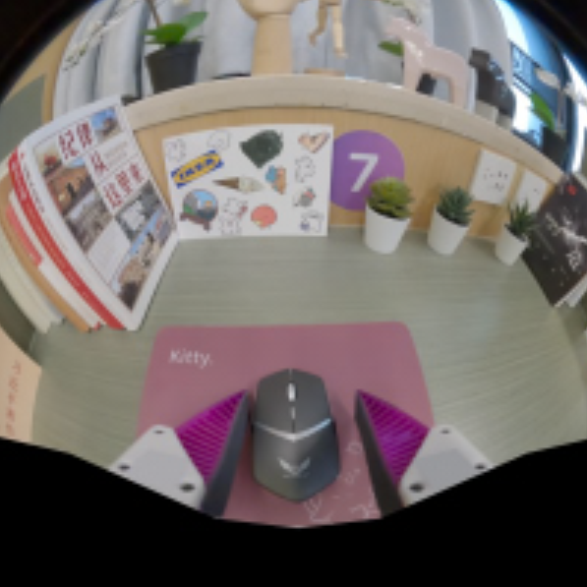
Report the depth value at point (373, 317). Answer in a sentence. Point (373, 317) appears at a camera distance of 26.1 cm.
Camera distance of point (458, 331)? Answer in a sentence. Looking through the camera, point (458, 331) is about 24.6 cm away.
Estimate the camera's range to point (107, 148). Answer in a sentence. Point (107, 148) lies at roughly 19.1 cm from the camera.
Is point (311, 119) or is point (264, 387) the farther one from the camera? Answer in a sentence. Of point (311, 119) and point (264, 387), the one with the larger depth is point (311, 119).
